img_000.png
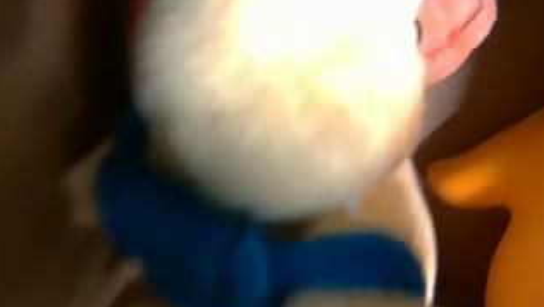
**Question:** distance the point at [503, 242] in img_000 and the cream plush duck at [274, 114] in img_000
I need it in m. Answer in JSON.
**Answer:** {"answer_m": 0.080}

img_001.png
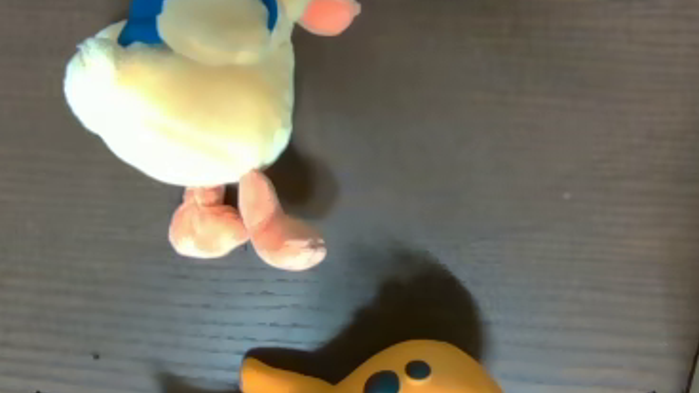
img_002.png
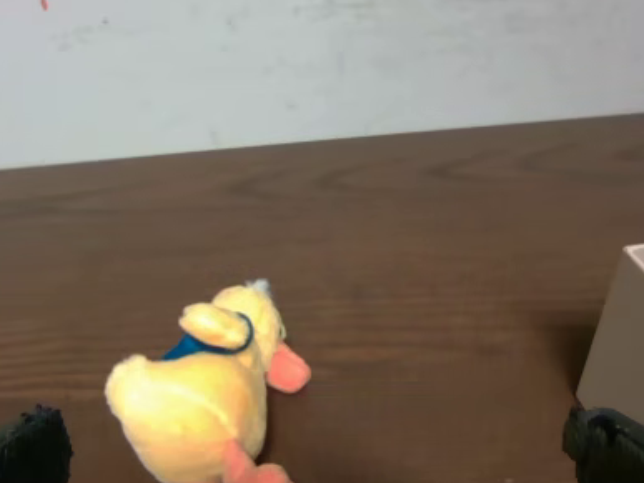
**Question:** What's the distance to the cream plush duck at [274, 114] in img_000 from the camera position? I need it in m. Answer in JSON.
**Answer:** {"answer_m": 0.093}

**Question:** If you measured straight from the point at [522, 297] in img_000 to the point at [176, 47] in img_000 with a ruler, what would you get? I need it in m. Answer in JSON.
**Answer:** {"answer_m": 0.096}

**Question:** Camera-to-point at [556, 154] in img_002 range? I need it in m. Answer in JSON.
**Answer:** {"answer_m": 0.560}

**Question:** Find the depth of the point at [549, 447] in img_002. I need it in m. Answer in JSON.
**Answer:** {"answer_m": 0.279}

